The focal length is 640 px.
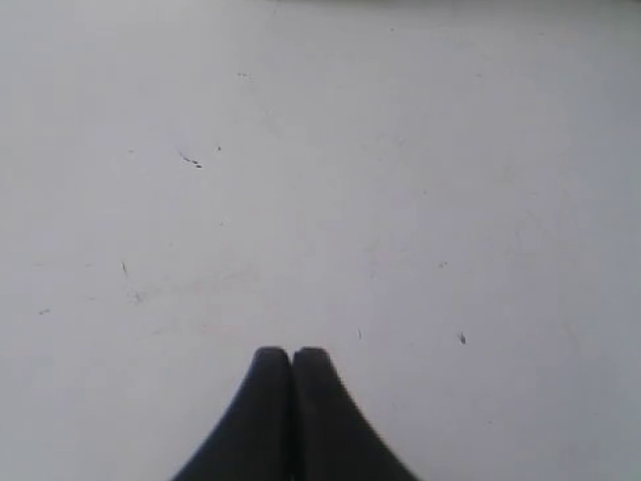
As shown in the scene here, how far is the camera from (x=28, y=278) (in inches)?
9.91

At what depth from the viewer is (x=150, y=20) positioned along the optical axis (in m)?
0.387

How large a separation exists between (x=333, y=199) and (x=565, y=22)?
0.243 metres

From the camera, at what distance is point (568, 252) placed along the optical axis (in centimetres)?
29.8

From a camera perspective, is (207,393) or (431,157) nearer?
(207,393)

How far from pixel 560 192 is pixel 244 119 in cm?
16.2

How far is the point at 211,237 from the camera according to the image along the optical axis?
0.277 meters

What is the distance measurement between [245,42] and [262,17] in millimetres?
32

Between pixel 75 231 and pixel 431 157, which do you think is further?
pixel 431 157

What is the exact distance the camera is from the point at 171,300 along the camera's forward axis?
0.253 metres

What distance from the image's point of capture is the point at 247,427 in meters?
0.087

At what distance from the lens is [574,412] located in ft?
0.798

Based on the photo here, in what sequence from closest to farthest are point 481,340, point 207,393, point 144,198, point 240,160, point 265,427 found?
point 265,427
point 207,393
point 481,340
point 144,198
point 240,160

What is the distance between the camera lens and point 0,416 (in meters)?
0.214

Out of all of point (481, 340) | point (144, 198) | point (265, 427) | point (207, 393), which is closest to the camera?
point (265, 427)

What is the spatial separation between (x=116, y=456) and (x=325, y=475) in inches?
6.11

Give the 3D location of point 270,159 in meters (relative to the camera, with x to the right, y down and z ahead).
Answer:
(-0.025, -0.040, 0.315)

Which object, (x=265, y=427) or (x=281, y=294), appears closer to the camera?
(x=265, y=427)

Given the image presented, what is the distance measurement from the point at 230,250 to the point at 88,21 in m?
0.199

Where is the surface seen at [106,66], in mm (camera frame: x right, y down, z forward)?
(-119, -97, 351)

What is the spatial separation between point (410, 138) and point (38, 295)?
19.7 cm

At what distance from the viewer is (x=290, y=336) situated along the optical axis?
0.816 feet

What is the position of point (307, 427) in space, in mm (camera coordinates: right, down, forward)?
(-2, 25, 89)
